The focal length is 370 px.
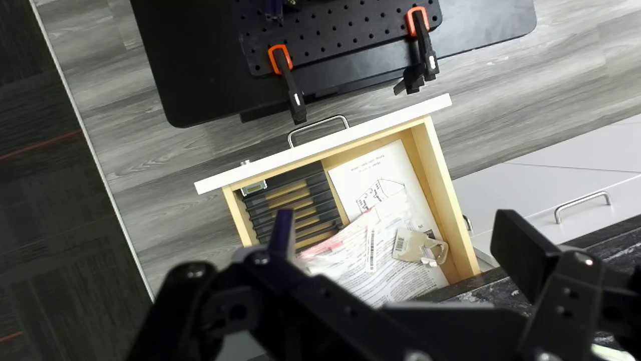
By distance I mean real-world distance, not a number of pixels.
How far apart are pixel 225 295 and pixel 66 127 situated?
4.785 feet

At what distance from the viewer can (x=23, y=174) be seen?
1.273 meters

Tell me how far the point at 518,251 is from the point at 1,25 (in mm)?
1673

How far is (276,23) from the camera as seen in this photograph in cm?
52.6

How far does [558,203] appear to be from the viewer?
0.754 meters

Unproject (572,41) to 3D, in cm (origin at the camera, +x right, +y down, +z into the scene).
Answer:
(90.8, -51.2, 134.2)

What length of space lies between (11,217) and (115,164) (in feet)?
1.334

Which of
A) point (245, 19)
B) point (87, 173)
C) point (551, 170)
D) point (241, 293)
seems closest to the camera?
point (241, 293)

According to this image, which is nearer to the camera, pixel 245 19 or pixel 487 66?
pixel 245 19

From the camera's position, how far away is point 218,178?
0.547 m

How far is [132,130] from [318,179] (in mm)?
932

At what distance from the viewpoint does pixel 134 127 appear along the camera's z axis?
50.56 inches

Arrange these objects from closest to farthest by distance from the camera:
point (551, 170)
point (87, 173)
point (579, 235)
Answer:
point (579, 235) → point (551, 170) → point (87, 173)

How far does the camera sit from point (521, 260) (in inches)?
5.39

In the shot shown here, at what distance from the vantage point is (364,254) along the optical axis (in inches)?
25.78

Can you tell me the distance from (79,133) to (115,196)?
248 mm

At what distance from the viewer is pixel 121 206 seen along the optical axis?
1.299 metres

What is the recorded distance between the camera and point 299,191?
0.647 m

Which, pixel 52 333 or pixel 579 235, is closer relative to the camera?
pixel 579 235

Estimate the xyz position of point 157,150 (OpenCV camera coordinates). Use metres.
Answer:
(-0.584, -0.113, 1.297)

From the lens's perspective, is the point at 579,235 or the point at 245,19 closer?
the point at 245,19

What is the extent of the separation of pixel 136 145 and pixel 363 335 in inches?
54.82

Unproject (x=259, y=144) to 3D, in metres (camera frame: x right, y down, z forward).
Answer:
(-0.233, -0.136, 1.327)
